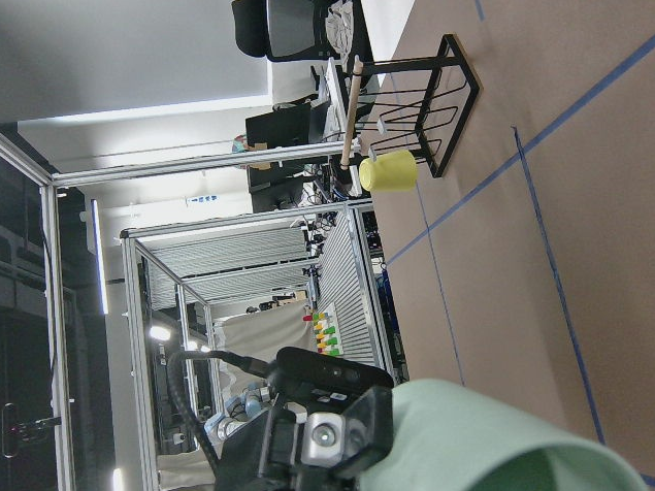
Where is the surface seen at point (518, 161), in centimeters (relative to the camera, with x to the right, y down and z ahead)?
(25.9, -11.4, 64.8)

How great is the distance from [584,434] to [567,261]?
8.80 inches

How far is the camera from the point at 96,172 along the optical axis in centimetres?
136.7

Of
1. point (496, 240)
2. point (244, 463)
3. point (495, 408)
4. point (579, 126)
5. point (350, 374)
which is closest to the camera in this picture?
point (495, 408)

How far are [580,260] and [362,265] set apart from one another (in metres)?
1.520

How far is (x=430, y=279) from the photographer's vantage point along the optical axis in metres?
1.061

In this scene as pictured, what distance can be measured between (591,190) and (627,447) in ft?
0.944

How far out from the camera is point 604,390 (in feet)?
1.803

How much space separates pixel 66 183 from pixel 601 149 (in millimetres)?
1334

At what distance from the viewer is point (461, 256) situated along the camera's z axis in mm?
881

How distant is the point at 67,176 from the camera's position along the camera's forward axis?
4.408 ft

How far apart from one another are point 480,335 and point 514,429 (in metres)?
0.730

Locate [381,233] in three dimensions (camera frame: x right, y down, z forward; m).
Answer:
(0.159, -0.035, 1.417)

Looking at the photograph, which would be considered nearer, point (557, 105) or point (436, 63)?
point (557, 105)

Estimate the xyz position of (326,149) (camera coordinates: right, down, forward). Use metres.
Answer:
(-0.003, -0.295, 1.455)

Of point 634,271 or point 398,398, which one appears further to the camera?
point 634,271

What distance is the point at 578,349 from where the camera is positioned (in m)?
0.588

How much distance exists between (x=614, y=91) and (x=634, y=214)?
12.2cm

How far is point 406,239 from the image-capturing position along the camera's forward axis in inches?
46.64

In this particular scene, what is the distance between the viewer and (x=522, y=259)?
0.679 meters

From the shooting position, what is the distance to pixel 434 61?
0.744m

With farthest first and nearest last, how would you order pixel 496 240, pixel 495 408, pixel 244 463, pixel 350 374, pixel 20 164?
1. pixel 20 164
2. pixel 496 240
3. pixel 350 374
4. pixel 244 463
5. pixel 495 408

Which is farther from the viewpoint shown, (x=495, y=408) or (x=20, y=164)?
(x=20, y=164)
